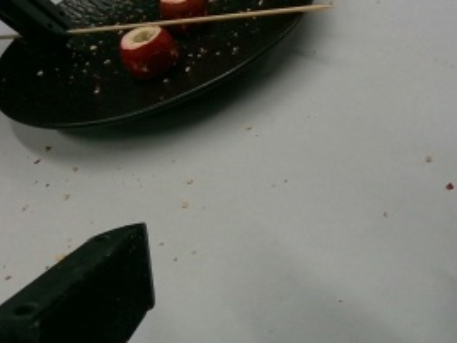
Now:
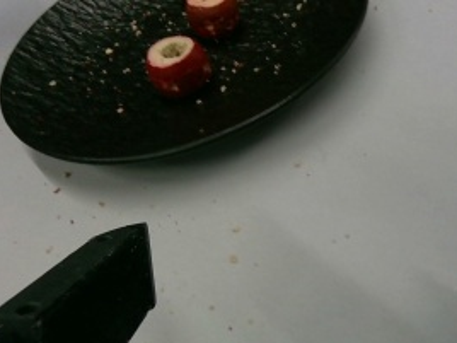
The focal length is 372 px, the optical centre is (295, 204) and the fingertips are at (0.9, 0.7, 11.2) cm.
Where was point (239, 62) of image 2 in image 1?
[204, 49]
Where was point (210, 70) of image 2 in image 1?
[177, 55]
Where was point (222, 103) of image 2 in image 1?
[185, 78]
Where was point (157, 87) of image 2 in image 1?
[129, 69]
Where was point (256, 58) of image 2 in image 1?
[219, 44]
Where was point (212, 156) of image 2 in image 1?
[176, 126]
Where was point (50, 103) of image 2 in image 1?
[35, 88]
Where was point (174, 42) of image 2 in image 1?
[145, 30]
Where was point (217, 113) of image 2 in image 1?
[179, 85]
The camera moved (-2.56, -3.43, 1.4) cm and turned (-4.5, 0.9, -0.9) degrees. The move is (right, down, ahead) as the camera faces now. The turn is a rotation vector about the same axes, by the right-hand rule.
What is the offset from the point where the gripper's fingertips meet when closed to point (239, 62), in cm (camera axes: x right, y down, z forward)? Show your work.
In image 1: (204, 49)
Lens distortion: small
Corrected for the turn = (204, 49) rotated by (4.5, -0.9, 0.9) degrees = (197, 11)
Parallax in y = 11 - 62 = -51 px
Pixels from centre = 11 - 204 = -193 px
Depth = (focal length * move down - pixels from centre * move ahead) / parallax = (372 * (-3.43) - (-193) * 1.4) / (-51) = (-1275.96 - (-270.2)) / (-51) = -1005.76 / (-51) = 19.7 cm
Right of the camera = (x - centre x) * depth / focal length = (239 - 295) * 19.7 / 372 = -3.0 cm
Down from the camera = (y - centre y) * depth / focal length = (62 - 204) * 19.7 / 372 = -7.5 cm
From the fingertips = (right, down, depth) - fingertips = (-3.0, -7.5, 19.7) - (0.9, 0.7, 11.2) = (-3.9, -8.2, 8.5) cm
Would closing now pinch that exact spot? no
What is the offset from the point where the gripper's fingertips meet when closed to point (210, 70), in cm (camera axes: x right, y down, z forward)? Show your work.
In image 1: (177, 55)
Lens distortion: small
Corrected for the turn = (177, 55) rotated by (4.5, -0.9, 0.9) degrees = (169, 17)
Parallax in y = 17 - 70 = -53 px
Pixels from centre = 17 - 204 = -187 px
Depth = (focal length * move down - pixels from centre * move ahead) / parallax = (372 * (-3.43) - (-187) * 1.4) / (-53) = (-1275.96 - (-261.8)) / (-53) = -1014.16 / (-53) = 19.1 cm
Right of the camera = (x - centre x) * depth / focal length = (210 - 295) * 19.1 / 372 = -4.4 cm
Down from the camera = (y - centre y) * depth / focal length = (70 - 204) * 19.1 / 372 = -6.9 cm
From the fingertips = (right, down, depth) - fingertips = (-4.4, -6.9, 19.1) - (0.9, 0.7, 11.2) = (-5.3, -7.6, 7.9) cm
Would closing now pinch that exact spot? no
